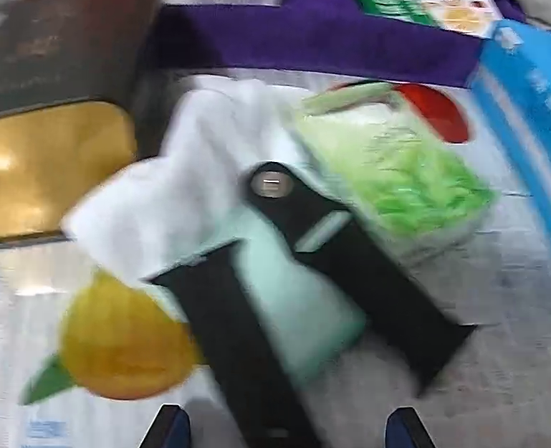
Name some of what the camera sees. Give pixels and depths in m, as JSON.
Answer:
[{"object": "green tea packet", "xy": [396, 173], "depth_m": 0.152}, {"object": "black watch strap", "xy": [289, 431], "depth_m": 0.110}, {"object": "dark green box", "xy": [45, 94], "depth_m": 0.115}, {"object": "mint-white cloth", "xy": [195, 208], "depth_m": 0.133}]

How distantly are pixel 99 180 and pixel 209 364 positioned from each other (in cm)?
7.0

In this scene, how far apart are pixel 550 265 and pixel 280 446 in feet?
0.466

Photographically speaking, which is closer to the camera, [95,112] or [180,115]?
[95,112]

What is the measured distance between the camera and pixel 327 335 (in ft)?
0.423

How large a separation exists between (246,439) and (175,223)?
0.066 metres

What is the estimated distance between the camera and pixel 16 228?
14.9 centimetres

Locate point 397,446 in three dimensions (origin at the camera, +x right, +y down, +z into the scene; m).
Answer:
(0.031, 0.055, 0.097)

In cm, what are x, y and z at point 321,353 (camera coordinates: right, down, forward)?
(1.4, 3.8, 12.6)

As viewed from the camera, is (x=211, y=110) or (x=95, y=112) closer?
(x=95, y=112)

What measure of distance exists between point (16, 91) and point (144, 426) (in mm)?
110

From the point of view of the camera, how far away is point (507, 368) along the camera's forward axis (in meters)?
0.133

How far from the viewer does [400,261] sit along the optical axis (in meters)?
0.146

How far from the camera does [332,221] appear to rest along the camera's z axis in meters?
0.144

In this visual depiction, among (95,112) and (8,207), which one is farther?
(8,207)

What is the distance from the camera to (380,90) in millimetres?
182

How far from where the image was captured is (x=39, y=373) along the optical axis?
12.2 cm

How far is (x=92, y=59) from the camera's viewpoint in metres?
0.128
